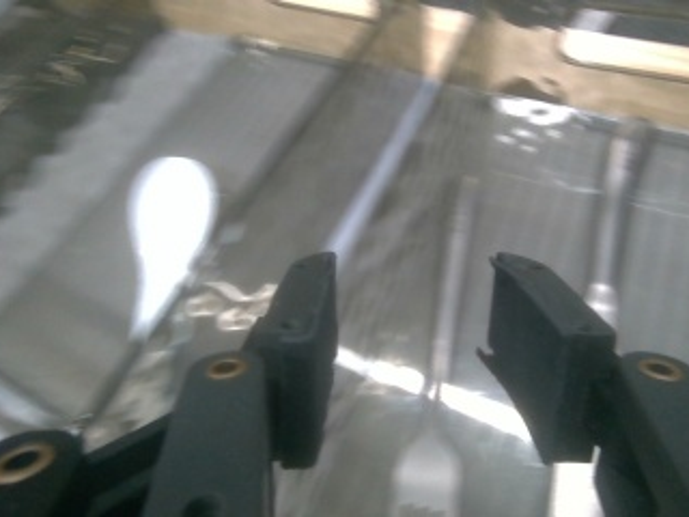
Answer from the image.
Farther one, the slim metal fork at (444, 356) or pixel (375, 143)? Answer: Pixel (375, 143).
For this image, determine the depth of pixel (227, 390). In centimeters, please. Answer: About 6.5 centimeters.
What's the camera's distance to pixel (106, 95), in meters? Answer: About 0.334 meters.
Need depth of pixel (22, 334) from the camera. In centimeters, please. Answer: About 24.9 centimeters.
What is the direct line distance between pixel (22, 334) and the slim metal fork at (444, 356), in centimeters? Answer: About 21.4 centimeters.
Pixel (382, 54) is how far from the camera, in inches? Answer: About 8.7 inches.
